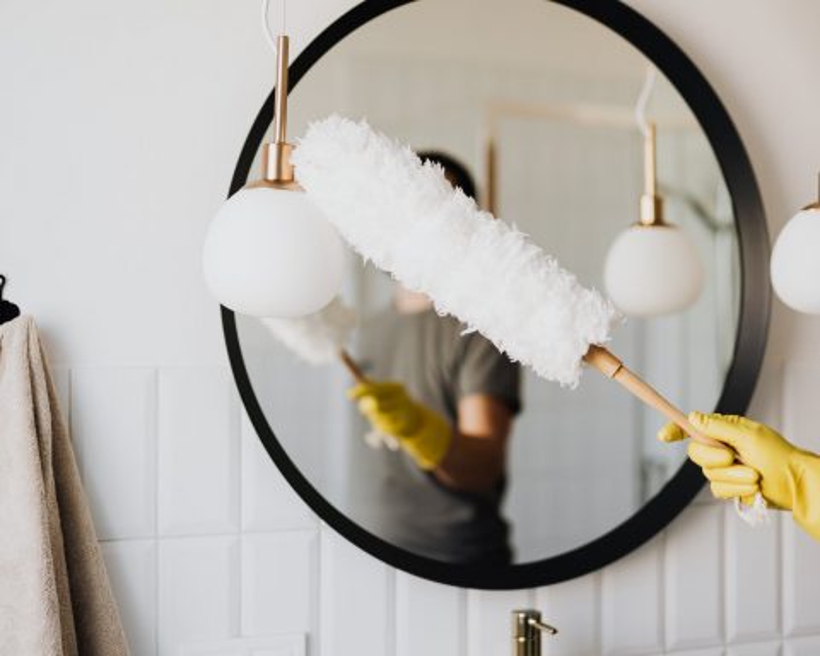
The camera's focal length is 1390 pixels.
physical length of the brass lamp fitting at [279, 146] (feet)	0.5
